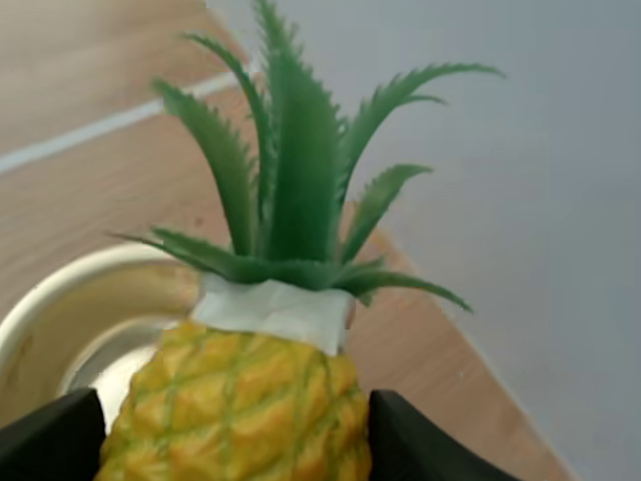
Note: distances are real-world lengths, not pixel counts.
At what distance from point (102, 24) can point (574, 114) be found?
37.1 centimetres

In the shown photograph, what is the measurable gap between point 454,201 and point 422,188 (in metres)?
0.029

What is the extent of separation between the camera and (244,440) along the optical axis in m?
0.084

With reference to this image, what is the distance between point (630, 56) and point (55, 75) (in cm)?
37.8

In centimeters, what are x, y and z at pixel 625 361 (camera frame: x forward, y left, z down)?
(27.2, -15.8, 6.3)

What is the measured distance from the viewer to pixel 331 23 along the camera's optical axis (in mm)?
360

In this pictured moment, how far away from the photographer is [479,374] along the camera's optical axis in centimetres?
35.3

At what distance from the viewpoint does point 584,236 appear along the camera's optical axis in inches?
10.32

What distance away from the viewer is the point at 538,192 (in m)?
0.275

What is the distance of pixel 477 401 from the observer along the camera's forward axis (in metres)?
0.343

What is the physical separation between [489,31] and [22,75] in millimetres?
335

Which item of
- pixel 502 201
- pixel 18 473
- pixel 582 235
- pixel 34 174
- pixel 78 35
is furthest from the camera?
pixel 78 35

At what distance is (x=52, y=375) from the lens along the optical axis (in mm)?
256

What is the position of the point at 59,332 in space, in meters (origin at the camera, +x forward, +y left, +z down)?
(0.253, 0.132, 0.047)

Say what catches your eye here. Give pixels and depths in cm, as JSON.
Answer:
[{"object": "pineapple", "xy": [232, 446], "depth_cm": 8.3}]

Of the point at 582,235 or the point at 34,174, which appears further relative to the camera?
the point at 34,174

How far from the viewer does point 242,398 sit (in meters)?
0.088

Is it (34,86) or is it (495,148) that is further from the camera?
(34,86)
